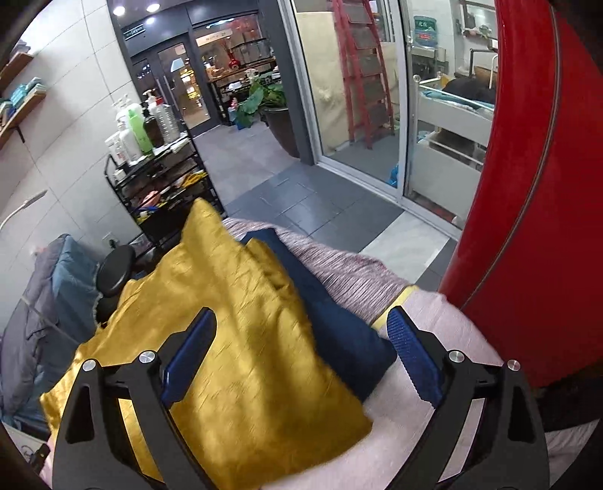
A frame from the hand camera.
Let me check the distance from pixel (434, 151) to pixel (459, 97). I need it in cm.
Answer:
36.6 centimeters
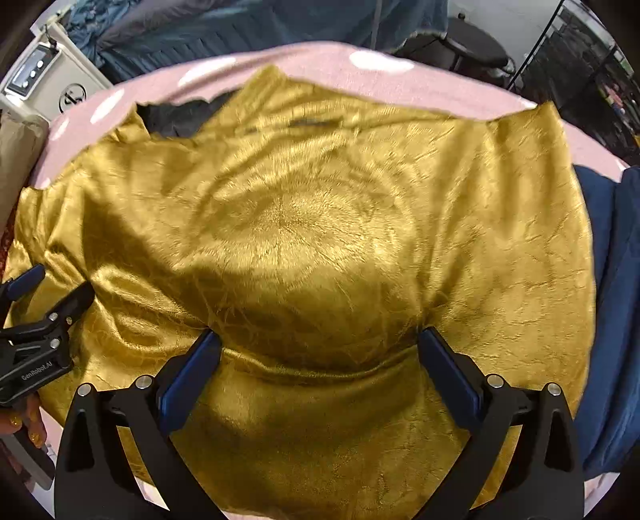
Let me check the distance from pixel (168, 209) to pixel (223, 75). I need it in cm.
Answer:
17.6 centimeters
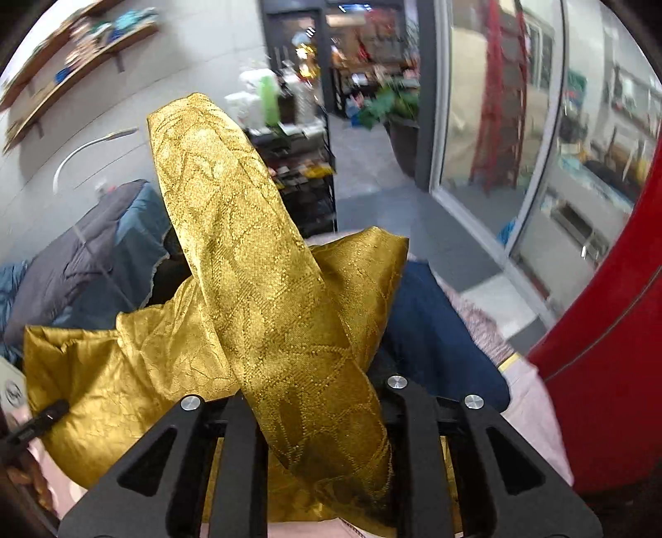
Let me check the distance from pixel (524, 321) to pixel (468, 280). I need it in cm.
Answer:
40.9 centimeters
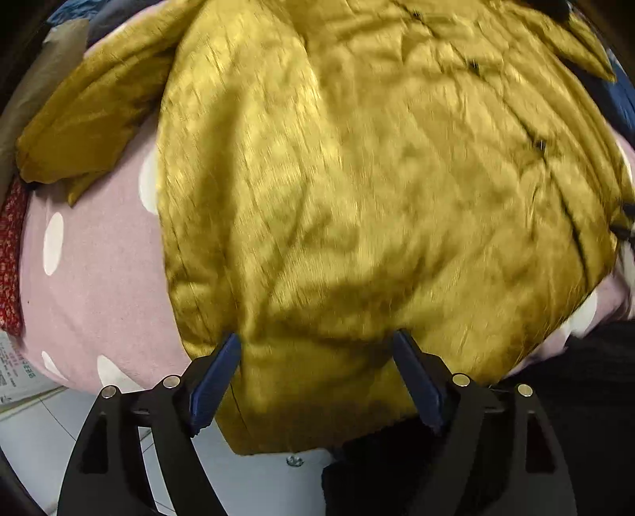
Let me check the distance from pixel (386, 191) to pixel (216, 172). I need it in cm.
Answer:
8.5 centimeters
